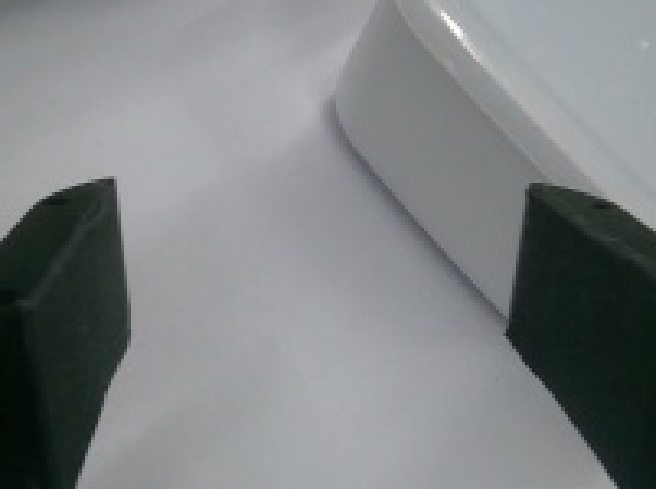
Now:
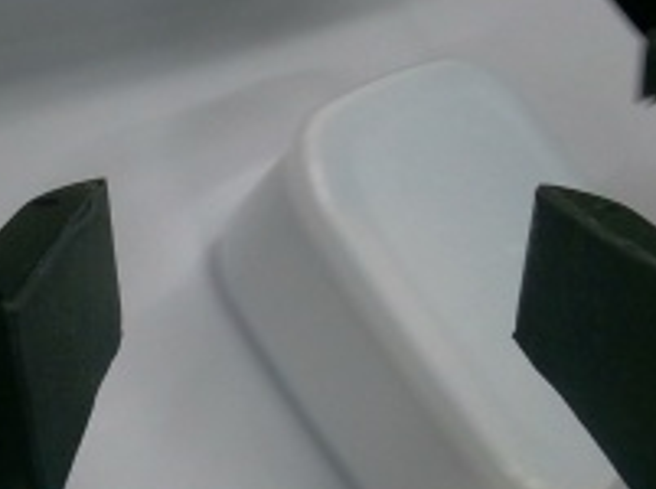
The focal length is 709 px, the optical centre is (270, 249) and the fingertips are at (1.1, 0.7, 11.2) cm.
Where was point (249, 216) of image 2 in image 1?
[360, 59]
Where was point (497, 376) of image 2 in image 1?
out of view
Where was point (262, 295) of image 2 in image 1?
[383, 133]
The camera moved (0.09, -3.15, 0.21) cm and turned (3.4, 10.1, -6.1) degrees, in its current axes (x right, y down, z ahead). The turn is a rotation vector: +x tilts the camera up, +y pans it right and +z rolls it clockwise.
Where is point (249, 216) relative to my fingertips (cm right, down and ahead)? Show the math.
In image 1: (360, 59)
Lens distortion: small
Corrected for the turn = (360, 59) rotated by (-3.4, -10.1, 6.1) degrees = (251, 109)
Shift in y = 109 - 216 = -107 px
Pixels from centre = 109 - 249 = -140 px
Depth = (focal length * move down - pixels from centre * move ahead) / shift = (709 * (-3.15) - (-140) * 0.21) / (-107) = (-2233.35 - (-29.4)) / (-107) = -2203.95 / (-107) = 20.6 cm
Right of the camera = (x - centre x) * depth / focal length = (249 - 270) * 20.6 / 709 = -0.6 cm
Down from the camera = (y - centre y) * depth / focal length = (216 - 249) * 20.6 / 709 = -1.0 cm
From the fingertips = (right, down, depth) - fingertips = (-0.6, -1.0, 20.6) - (1.1, 0.7, 11.2) = (-1.7, -1.7, 9.4) cm
Between the fingers? no
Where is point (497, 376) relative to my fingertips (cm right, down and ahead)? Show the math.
In image 1: out of view, so can't triangulate
Estimated depth ~ 17.1 cm
Right of the camera = (x - centre x) * depth / focal length = (497 - 270) * 17.1 / 709 = 5.5 cm
Down from the camera = (y - centre y) * depth / focal length = (376 - 249) * 17.1 / 709 = 3.1 cm
From the fingertips = (right, down, depth) - fingertips = (5.5, 3.1, 17.1) - (1.1, 0.7, 11.2) = (4.4, 2.4, 5.9) cm
Between the fingers? no
